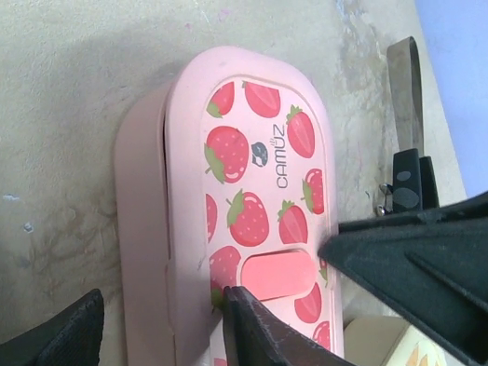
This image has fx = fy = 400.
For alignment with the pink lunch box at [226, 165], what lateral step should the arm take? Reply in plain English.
0.022 m right to line up with the pink lunch box.
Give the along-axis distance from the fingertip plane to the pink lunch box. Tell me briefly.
Around 0.039 m to go.
